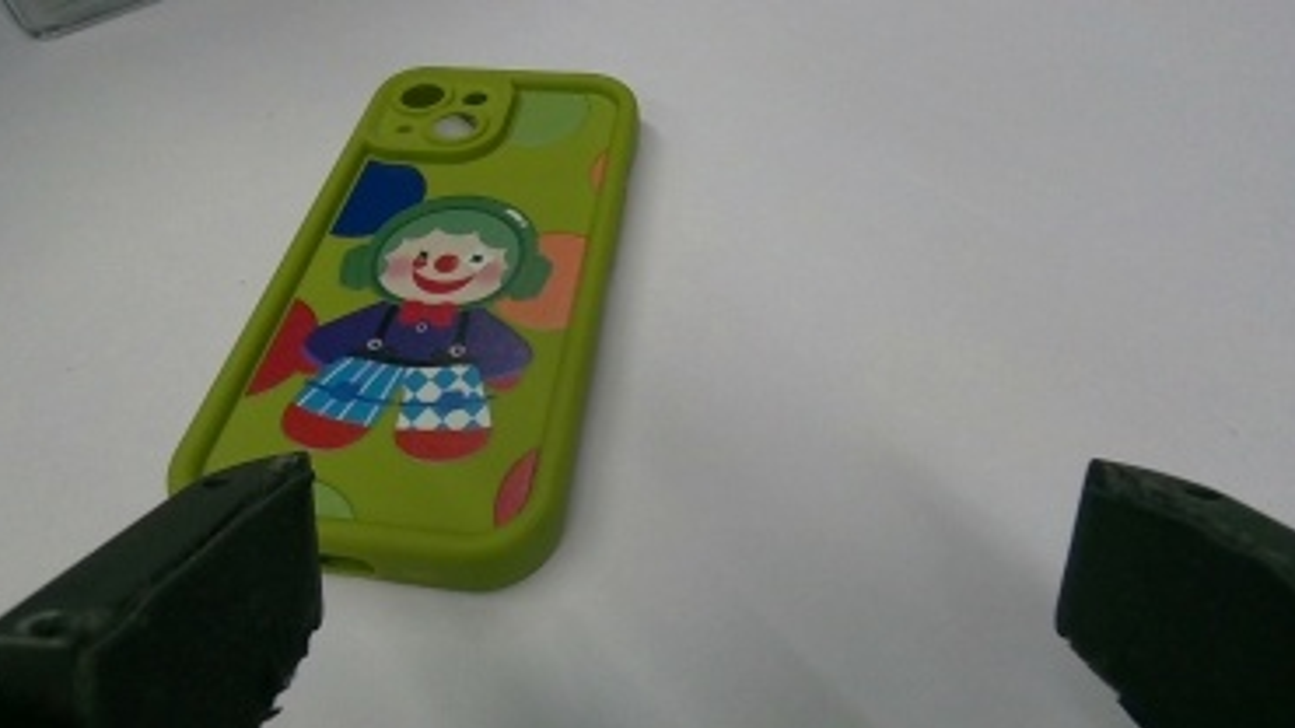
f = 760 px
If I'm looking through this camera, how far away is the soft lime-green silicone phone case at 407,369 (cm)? Looks like 15.7 cm.
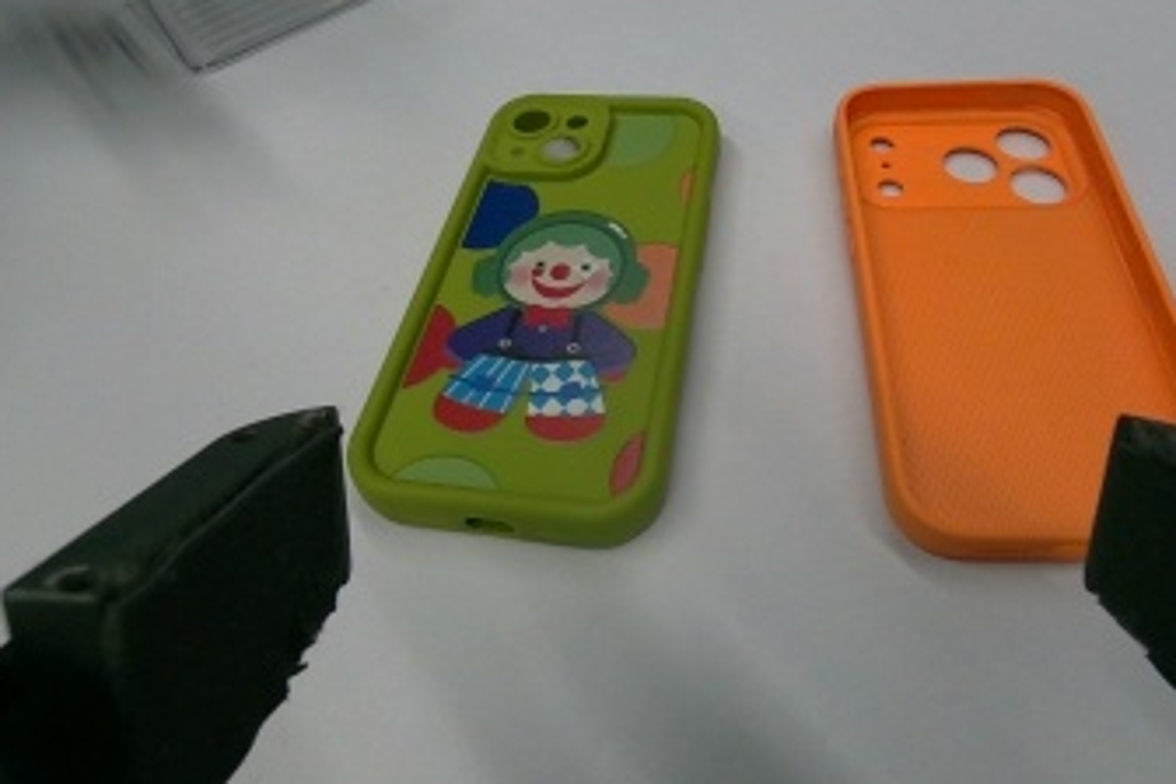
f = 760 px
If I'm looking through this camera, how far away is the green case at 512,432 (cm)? Looks like 17.9 cm.
